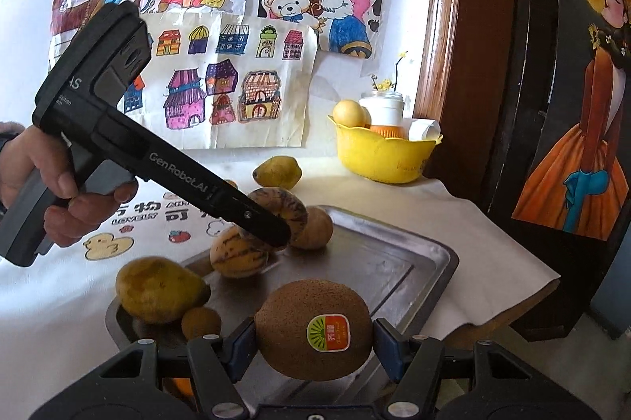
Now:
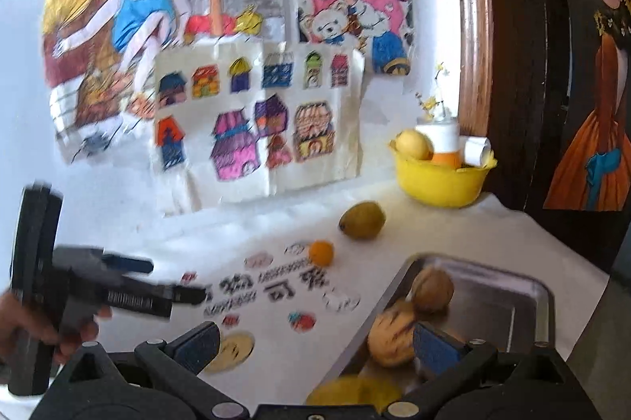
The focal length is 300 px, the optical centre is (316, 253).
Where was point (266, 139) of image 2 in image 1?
[212, 97]
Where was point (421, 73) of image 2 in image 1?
[382, 59]
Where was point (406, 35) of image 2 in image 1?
[370, 22]
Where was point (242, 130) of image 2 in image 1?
[193, 87]
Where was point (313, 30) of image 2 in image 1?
[272, 8]
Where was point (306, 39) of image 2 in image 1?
[265, 14]
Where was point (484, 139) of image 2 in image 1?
[432, 121]
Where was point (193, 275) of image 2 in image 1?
hidden
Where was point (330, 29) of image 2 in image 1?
[289, 8]
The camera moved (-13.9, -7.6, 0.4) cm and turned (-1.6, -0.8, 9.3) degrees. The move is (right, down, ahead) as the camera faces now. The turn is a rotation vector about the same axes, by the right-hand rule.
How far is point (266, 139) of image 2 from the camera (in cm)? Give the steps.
Match in image 1: (212, 97)
Lens distortion: too large to triangulate
Depth ≈ 44.8 cm
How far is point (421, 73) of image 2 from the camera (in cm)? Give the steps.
Match in image 1: (382, 59)
Lens distortion: too large to triangulate
Depth ≈ 52.0 cm
